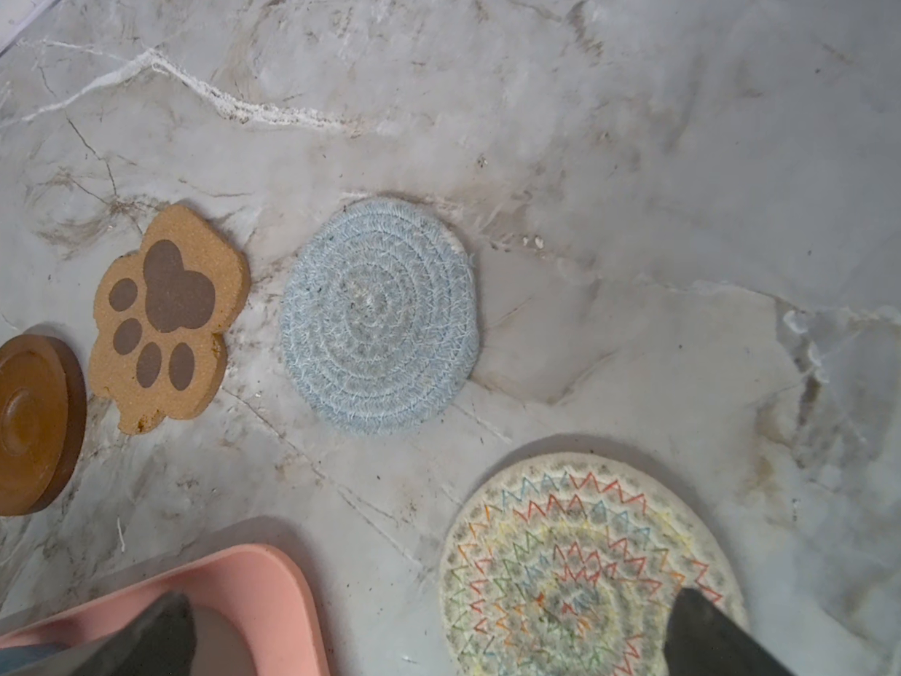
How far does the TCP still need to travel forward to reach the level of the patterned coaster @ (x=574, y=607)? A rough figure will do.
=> 2 in.
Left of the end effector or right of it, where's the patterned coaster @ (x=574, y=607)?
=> Right.
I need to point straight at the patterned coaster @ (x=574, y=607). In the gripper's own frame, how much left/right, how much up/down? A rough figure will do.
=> Right 2 in, down 3 in.
